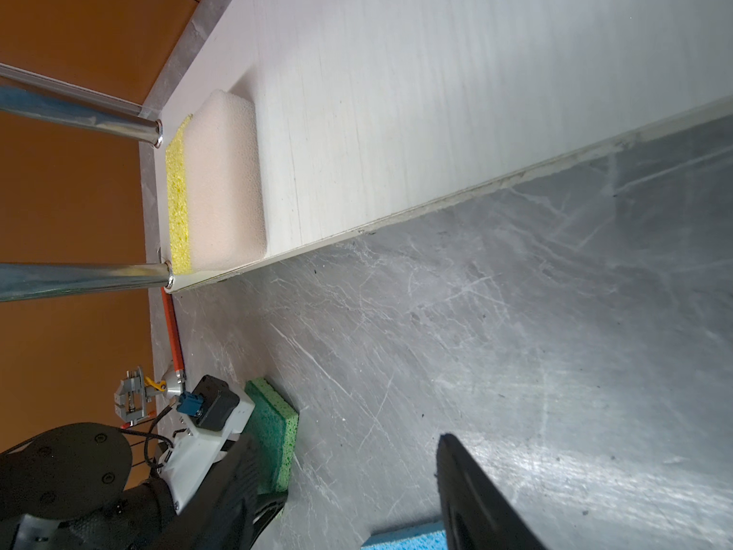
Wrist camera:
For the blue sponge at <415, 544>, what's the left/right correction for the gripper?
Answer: Right: 0.044 m.
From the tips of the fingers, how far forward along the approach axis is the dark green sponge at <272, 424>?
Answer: ~0.159 m.
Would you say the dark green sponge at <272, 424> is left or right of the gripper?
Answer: Left.
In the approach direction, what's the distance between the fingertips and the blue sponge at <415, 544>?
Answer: ~0.051 m.
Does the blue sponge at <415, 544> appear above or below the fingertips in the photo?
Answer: Below.
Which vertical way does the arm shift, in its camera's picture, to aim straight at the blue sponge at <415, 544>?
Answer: Down.
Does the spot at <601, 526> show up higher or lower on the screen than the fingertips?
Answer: Lower.
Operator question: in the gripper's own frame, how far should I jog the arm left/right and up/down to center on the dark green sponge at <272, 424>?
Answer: Left: 0.076 m; down: 0.184 m.
